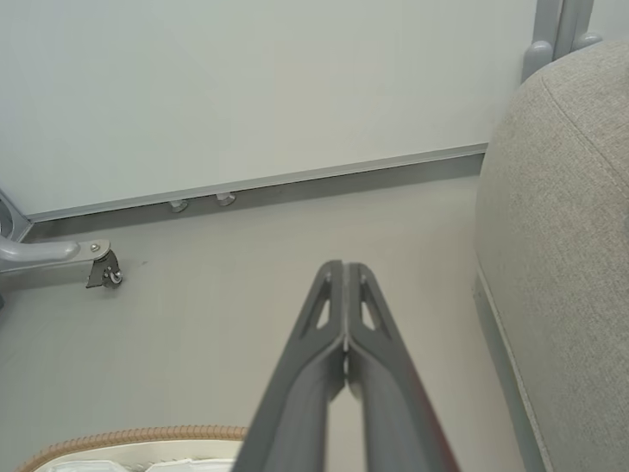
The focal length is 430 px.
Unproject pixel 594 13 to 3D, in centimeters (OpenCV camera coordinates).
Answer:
(38.4, -30.7, 56.0)

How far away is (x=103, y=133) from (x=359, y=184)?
455 millimetres

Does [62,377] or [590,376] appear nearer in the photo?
[590,376]

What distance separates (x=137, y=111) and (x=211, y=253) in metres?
0.263

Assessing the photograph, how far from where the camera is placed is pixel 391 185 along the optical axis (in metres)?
0.797

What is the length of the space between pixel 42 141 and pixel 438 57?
65.5cm

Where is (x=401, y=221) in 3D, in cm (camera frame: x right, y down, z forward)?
(15.0, -2.5, 72.5)

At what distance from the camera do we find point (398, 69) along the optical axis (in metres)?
0.623

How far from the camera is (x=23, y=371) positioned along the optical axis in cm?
66.5

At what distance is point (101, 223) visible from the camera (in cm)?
90.2

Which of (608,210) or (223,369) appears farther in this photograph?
(223,369)

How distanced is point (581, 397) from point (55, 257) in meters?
0.767

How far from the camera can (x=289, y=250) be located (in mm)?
729

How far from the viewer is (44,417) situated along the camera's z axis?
59.8cm

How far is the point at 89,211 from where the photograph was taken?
82.9cm

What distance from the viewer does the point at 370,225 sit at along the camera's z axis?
73.1 centimetres

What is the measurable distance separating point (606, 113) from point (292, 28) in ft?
1.422

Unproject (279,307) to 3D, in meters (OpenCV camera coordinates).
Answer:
(-0.053, 0.110, 0.649)

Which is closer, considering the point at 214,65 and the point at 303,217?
the point at 214,65

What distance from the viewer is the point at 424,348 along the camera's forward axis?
1.803ft

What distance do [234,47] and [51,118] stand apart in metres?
0.331

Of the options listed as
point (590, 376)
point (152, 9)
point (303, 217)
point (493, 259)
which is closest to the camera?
point (590, 376)

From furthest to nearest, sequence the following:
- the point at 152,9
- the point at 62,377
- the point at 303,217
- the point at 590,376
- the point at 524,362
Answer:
the point at 303,217 > the point at 62,377 > the point at 152,9 > the point at 524,362 > the point at 590,376
